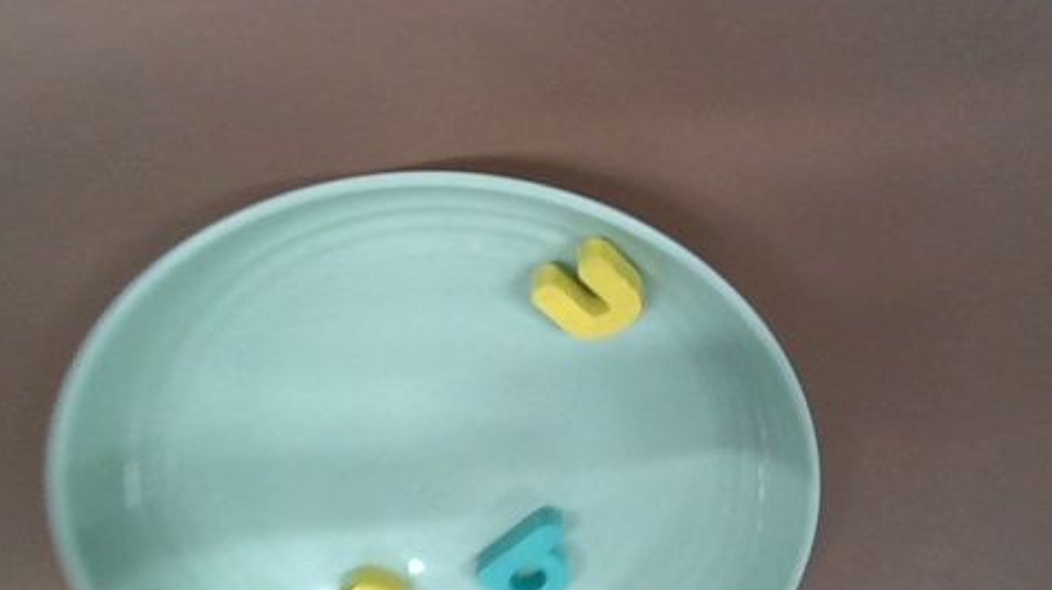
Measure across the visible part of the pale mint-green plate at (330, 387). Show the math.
Real span: about 19.3 cm
Edge pixels: (49, 478), (816, 478)
Apparent span = 816 - 49 = 767 px
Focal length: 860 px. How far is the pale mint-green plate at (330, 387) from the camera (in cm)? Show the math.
Depth = focal length * real span / apparent span = 860 * 19.3 / 767 = 21.6 cm
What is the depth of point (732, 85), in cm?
20.5
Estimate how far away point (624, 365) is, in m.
0.232
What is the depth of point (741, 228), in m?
0.222
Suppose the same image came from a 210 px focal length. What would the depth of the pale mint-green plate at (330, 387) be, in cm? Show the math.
Depth = focal length * real span / apparent span = 210 * 19.3 / 767 = 5.3 cm
